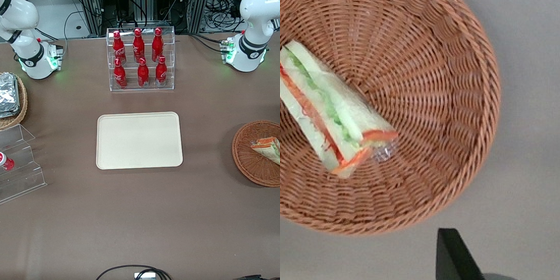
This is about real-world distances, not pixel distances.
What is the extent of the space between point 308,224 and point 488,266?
0.792 ft

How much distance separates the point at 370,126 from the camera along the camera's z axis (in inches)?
13.73

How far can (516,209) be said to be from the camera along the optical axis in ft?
1.67

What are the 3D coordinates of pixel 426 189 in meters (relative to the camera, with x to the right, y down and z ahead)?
(0.006, 0.053, 0.440)

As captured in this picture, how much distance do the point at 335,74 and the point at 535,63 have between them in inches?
8.40

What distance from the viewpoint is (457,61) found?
40.6 centimetres

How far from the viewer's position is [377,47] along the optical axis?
39.8cm

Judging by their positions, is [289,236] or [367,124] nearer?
[367,124]

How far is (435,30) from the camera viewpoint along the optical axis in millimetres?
400

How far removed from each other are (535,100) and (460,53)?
0.11m

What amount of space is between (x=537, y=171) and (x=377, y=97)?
8.28 inches

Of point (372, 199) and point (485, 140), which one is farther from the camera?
point (372, 199)

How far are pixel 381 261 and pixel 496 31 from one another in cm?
31.6

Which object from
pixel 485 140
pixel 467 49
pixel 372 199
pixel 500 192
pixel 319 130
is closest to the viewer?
pixel 319 130

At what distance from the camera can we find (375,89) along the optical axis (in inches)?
16.25

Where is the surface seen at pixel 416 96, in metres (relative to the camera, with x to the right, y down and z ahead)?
(-0.005, -0.047, 0.421)

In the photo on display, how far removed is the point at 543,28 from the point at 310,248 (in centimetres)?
38.1

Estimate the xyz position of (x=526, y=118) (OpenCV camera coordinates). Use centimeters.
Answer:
(11.7, -2.5, 46.6)

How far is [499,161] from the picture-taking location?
0.48 metres

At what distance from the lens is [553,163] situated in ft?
1.61

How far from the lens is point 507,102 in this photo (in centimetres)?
45.6

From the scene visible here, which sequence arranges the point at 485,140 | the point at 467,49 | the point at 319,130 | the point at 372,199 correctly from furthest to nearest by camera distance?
the point at 372,199 > the point at 485,140 > the point at 467,49 > the point at 319,130

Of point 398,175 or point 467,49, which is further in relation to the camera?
point 398,175
